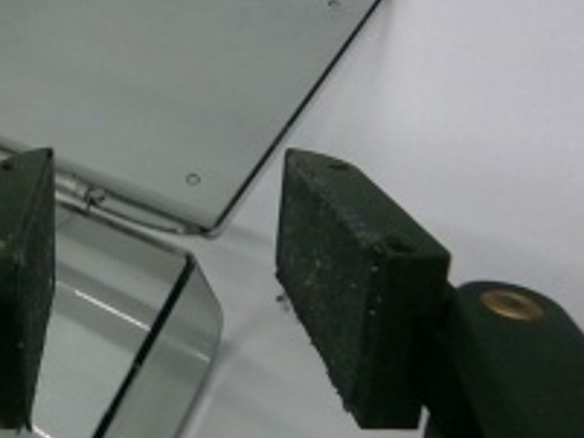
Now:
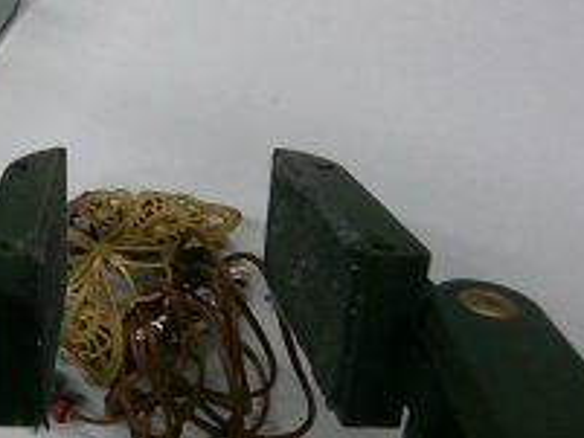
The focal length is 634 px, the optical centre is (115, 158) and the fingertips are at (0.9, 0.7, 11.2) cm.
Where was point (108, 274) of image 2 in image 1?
out of view
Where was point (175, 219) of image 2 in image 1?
out of view
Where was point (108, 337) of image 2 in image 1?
out of view
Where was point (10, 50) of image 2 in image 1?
[209, 420]
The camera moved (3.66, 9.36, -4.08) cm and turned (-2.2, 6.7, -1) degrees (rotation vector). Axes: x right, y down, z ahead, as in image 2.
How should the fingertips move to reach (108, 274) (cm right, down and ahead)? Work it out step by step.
Match in image 1: out of view, so can't triangulate
Depth: about 13.4 cm
Right of the camera = (x - centre x) * depth / focal length = (108 - 115) * 13.4 / 634 = -0.1 cm
Down from the camera = (y - centre y) * depth / focal length = (274 - 158) * 13.4 / 634 = 2.5 cm
Offset = (right, down, depth) - fingertips = (-0.1, 2.5, 13.4) - (0.9, 0.7, 11.2) = (-1.0, 1.8, 2.2) cm
Would the fingertips close on that exact spot? no
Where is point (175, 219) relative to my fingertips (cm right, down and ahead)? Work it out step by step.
Match in image 1: out of view, so can't triangulate
Depth: about 14.1 cm
Right of the camera = (x - centre x) * depth / focal length = (175 - 115) * 14.1 / 634 = 1.3 cm
Down from the camera = (y - centre y) * depth / focal length = (219 - 158) * 14.1 / 634 = 1.4 cm
Offset = (right, down, depth) - fingertips = (1.3, 1.4, 14.1) - (0.9, 0.7, 11.2) = (0.4, 0.7, 2.9) cm
Would the fingertips close on that exact spot? no
